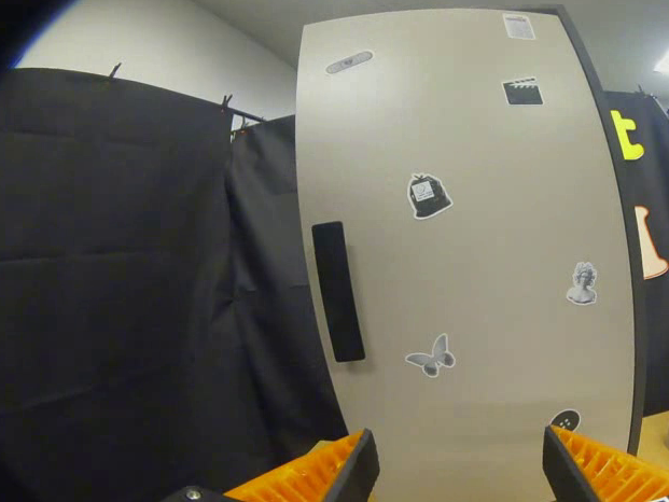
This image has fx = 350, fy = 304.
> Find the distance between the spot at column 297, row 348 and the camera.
97.0cm
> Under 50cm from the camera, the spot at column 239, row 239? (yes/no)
No
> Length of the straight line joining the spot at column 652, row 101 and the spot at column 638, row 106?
10.6cm
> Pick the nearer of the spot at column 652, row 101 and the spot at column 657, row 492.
The spot at column 657, row 492
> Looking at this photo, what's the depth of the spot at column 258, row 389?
103.8cm
